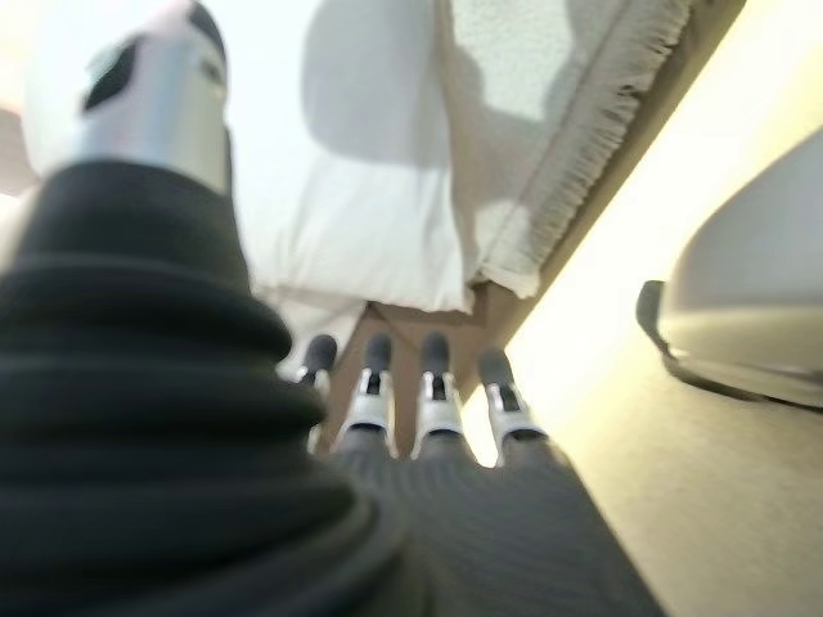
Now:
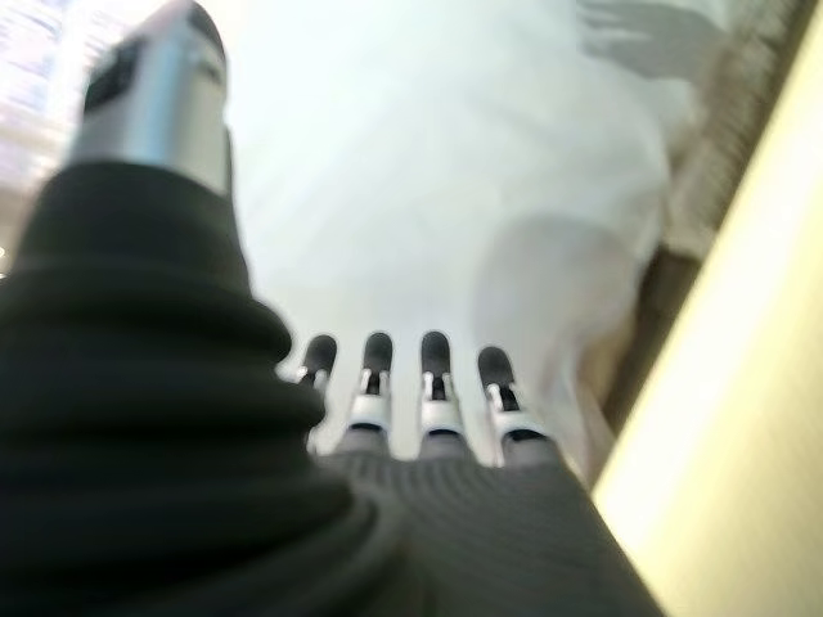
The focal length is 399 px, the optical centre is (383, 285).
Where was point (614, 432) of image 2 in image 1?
hidden
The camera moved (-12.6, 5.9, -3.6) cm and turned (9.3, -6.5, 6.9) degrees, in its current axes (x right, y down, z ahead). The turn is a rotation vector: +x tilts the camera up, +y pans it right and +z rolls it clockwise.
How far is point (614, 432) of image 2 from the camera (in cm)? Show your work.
Match in image 1: hidden, so can't triangulate
Estimated depth ~ 46.0 cm
